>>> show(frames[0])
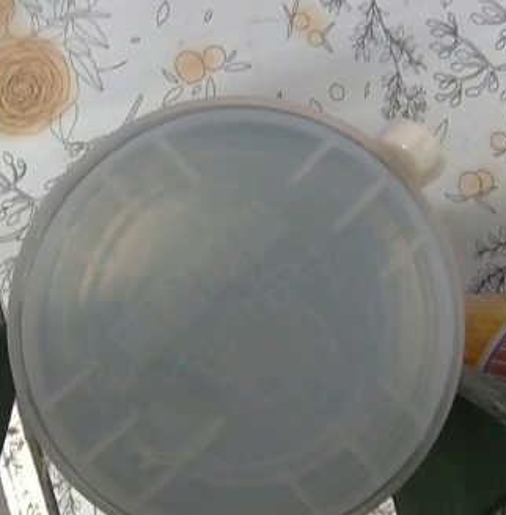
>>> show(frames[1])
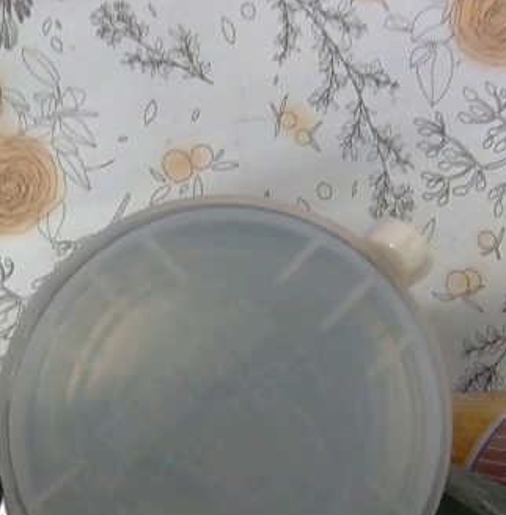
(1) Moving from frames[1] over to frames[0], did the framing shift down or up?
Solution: Down.
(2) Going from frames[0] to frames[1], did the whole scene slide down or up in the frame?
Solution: Down.
